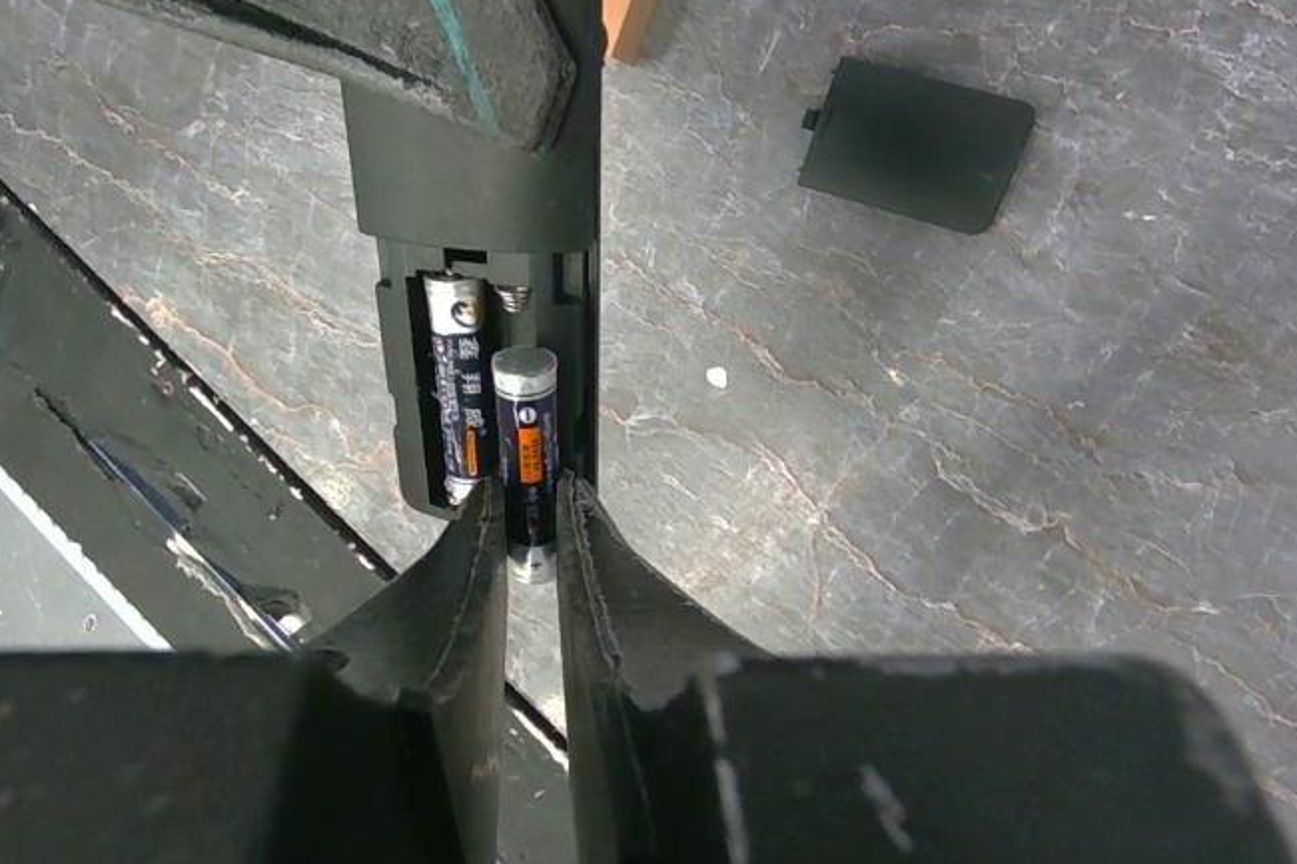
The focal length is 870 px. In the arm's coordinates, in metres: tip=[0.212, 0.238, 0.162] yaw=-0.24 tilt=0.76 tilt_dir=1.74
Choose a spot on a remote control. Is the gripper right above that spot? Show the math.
Remote control: pixel (469, 194)
Where the gripper would land: (532, 494)
Error right in the picture ≈ -0.004 m
Error up in the picture ≈ 0.050 m
Picture right, in the arm's axes = (cos(yaw), sin(yaw)) = (cos(-0.24), sin(-0.24)) = (0.971, -0.238)
Picture up, in the arm's axes = (-sin(yaw), cos(yaw)) = (0.238, 0.971)
Move = error right × picture right + error up × picture up = -0.004 × (0.971, -0.238) + 0.050 × (0.238, 0.971) = (0.008, 0.050) m
Target = tip + move = (0.212, 0.238) + (0.008, 0.050) = (0.220, 0.288) m
Distance to move = √(0.008² + 0.050²) = 0.051 m
Lined up (within 0.02 m)? 0.051 ≥ 0.02, so no
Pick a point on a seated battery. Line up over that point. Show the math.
Seated battery: pixel (455, 394)
Where the gripper would land: (532, 494)
Error right in the picture ≈ -0.013 m
Error up in the picture ≈ 0.018 m
Picture right, in the arm's axes = (cos(yaw), sin(yaw)) = (cos(-0.24), sin(-0.24)) = (0.971, -0.238)
Picture up, in the arm's axes = (-sin(yaw), cos(yaw)) = (0.238, 0.971)
Move = error right × picture right + error up × picture up = -0.013 × (0.971, -0.238) + 0.018 × (0.238, 0.971) = (-0.008, 0.021) m
Target = tip + move = (0.212, 0.238) + (-0.008, 0.021) = (0.204, 0.259) m
Distance to move = √((-0.008)² + 0.021²) = 0.022 m
Lined up before moving (within 0.02 m)? 0.022 ≥ 0.02, so no
